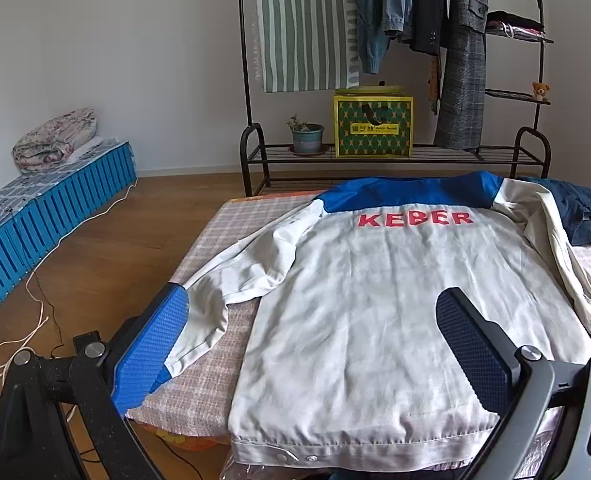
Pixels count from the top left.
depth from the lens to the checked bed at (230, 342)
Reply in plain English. Roughly 17.8 in.
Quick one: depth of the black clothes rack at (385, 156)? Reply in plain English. The black clothes rack at (385, 156) sits about 47.4 in away.
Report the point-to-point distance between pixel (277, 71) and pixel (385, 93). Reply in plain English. About 19.2 in, straight-line.
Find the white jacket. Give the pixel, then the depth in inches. (372, 309), 17.8 in
